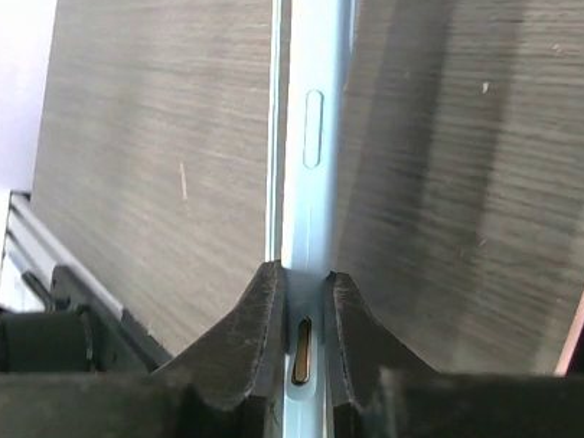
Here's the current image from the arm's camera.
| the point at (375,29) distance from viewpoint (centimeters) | 21.7 |
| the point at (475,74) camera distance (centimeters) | 18.0 |
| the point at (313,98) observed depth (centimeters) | 12.4 |
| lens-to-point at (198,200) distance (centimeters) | 31.7 |
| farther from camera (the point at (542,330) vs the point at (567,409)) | point at (542,330) |
